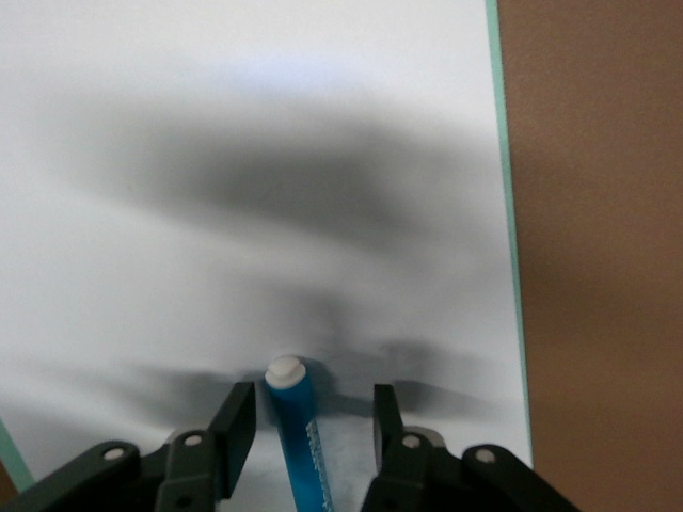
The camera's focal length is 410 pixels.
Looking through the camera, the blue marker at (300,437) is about 15.6 cm away.
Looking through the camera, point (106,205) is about 14.2 cm away.
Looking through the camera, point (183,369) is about 16.1 cm away.
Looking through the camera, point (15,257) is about 14.7 cm away.
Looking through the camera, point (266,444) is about 17.2 cm away.
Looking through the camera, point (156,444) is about 17.1 cm away.
